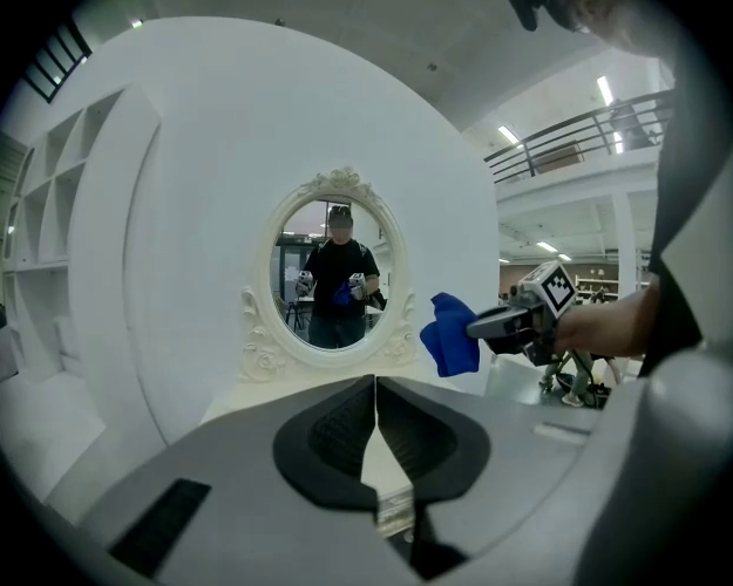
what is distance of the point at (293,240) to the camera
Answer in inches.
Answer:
23
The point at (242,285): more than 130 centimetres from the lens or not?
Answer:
nope
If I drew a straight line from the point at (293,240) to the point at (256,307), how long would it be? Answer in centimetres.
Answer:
26
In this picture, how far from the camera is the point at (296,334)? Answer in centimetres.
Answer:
61
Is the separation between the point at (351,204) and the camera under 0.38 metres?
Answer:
nope
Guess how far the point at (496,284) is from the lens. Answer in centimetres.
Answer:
101
